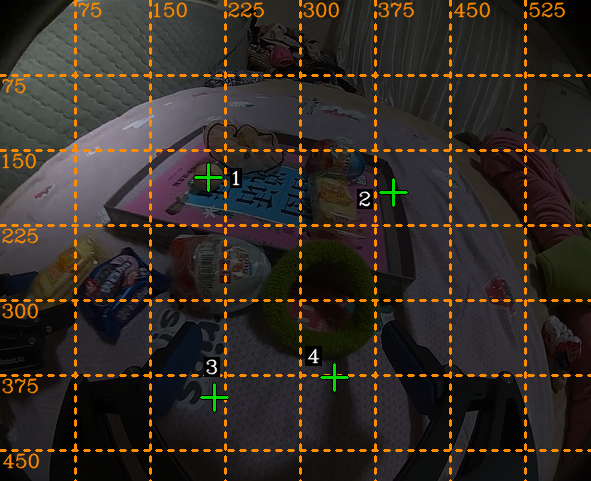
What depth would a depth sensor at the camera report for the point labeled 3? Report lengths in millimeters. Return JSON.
{"estimate_mm": 112}
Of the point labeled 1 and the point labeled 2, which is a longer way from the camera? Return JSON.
{"estimate": "point labeled 2"}
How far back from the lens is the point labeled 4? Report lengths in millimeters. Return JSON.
{"estimate_mm": 130}
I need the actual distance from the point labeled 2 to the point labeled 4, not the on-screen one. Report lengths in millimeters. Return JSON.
{"estimate_mm": 232}
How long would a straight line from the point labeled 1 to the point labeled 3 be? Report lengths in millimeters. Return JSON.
{"estimate_mm": 214}
